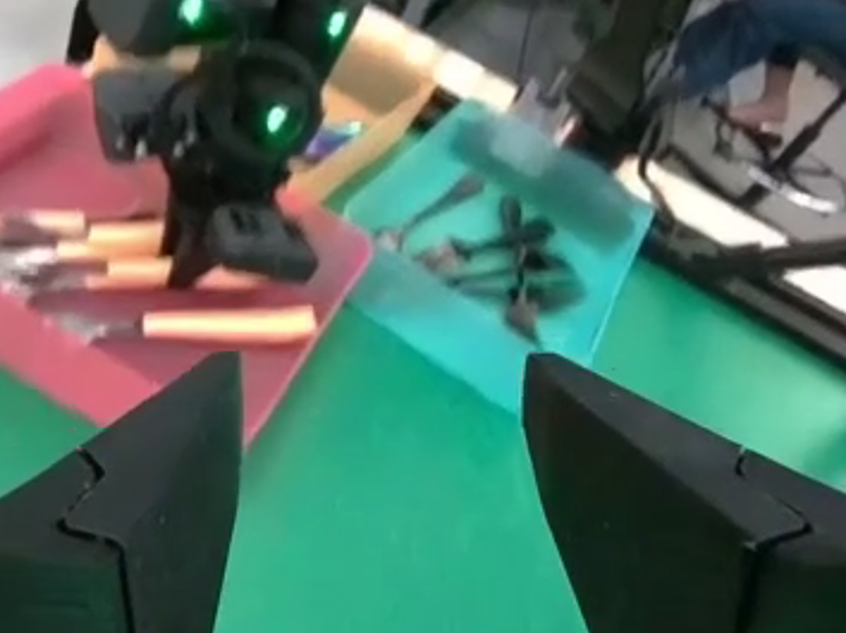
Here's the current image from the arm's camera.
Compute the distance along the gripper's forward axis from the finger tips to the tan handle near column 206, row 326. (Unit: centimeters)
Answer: 33.8 cm
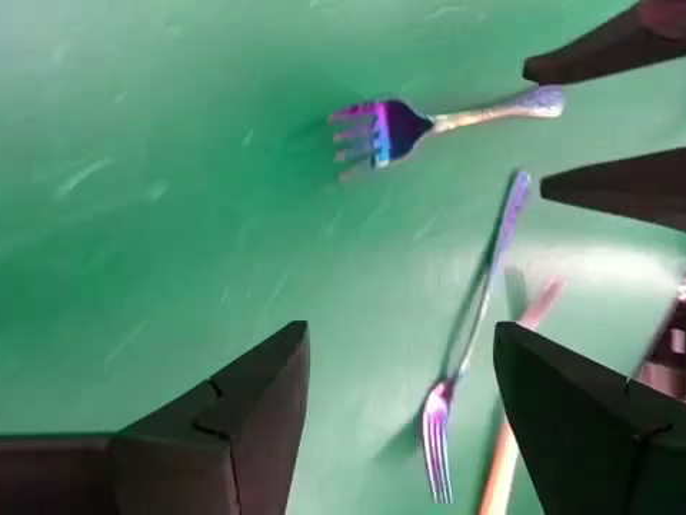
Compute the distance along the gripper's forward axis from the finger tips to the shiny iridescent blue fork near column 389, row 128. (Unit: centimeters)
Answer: 8.3 cm
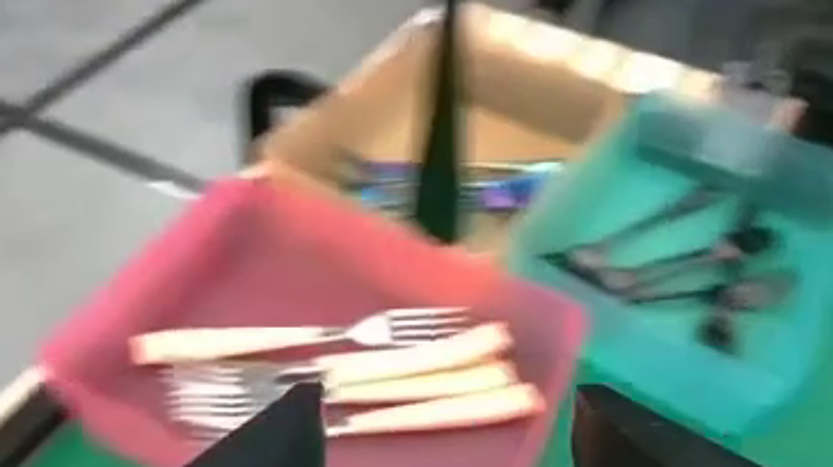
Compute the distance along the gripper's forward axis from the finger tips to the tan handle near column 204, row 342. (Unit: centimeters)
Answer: 32.4 cm
